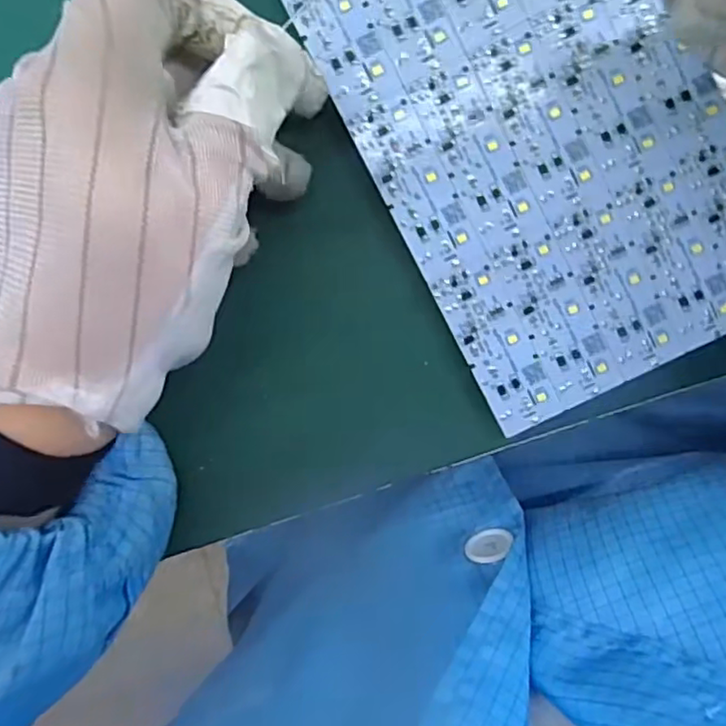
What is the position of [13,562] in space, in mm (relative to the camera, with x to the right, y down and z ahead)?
(-84, 48, 173)

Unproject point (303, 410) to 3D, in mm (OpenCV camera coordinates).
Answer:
(-21, 17, 243)

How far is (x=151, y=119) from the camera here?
14.8cm

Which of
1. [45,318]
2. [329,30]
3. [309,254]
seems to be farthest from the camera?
[309,254]

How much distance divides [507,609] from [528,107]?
0.560ft

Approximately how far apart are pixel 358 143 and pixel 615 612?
7.17 inches

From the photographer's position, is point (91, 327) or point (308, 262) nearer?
point (91, 327)

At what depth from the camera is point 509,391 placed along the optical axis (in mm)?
220

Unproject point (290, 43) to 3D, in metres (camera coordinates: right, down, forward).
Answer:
(-0.019, -0.087, 0.165)

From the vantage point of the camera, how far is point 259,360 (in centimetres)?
23.9

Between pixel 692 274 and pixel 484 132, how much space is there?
8.9 centimetres

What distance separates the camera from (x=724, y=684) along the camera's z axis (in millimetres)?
167

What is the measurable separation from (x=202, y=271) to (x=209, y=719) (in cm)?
16.3

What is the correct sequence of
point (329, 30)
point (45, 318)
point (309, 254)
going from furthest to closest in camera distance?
1. point (309, 254)
2. point (329, 30)
3. point (45, 318)

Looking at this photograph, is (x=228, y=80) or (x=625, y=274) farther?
(x=625, y=274)

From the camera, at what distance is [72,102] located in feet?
0.47

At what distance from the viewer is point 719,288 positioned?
0.652ft

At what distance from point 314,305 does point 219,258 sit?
0.267 ft

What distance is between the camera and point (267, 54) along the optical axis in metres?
0.16

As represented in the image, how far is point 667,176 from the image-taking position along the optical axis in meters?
0.19

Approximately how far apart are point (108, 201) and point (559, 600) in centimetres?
18.7

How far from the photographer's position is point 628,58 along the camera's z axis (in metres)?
0.19

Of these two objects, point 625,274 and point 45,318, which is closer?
point 45,318
